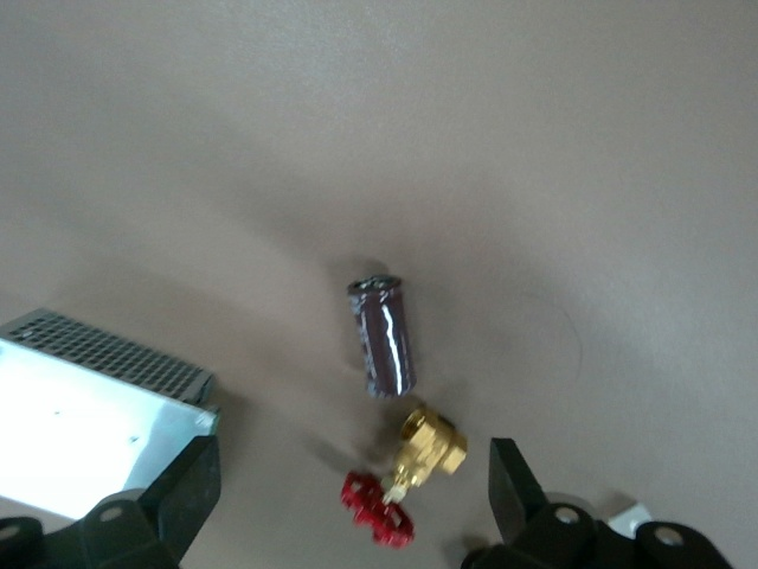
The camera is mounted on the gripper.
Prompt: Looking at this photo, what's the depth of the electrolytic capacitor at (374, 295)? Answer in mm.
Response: 235

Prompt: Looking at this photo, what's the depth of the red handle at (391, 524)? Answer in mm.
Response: 259

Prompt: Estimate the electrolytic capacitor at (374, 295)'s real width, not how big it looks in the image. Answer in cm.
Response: 2.5

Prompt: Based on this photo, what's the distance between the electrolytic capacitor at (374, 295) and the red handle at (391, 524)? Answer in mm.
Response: 132

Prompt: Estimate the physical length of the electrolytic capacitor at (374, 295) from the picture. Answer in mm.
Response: 66

